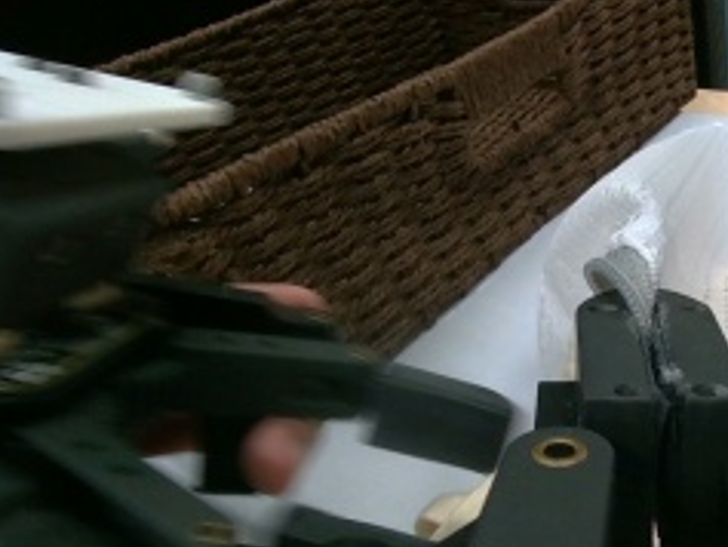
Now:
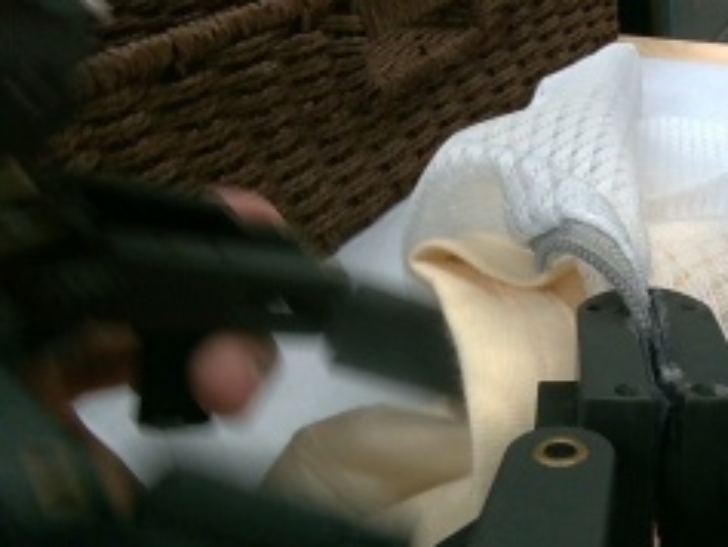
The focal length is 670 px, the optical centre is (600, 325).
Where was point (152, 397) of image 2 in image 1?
moved
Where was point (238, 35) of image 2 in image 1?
[355, 131]
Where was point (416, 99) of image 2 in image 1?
[508, 173]
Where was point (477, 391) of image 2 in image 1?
hidden
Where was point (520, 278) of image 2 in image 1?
hidden
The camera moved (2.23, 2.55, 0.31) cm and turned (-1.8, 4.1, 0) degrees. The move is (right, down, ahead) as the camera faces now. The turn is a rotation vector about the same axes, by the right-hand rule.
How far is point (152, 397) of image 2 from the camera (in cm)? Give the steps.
Same point in image 1: it moved, so can't triangulate
Depth ≈ 14.8 cm
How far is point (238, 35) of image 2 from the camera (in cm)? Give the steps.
Same point in image 1: (355, 131)
Lens distortion: small
Without the rotation = (355, 131) rotated by (1.8, -4.1, 0) degrees = (296, 102)
Disparity in y = 102 - 35 = 67 px
Pixels from centre = 102 - 325 = -223 px
Depth = (focal length * move down - pixels from centre * move ahead) / disparity = (670 * 2.55 - (-223) * 0.31) / 67 = (1708.5 - (-69.13)) / 67 = 1777.63 / 67 = 26.5 cm
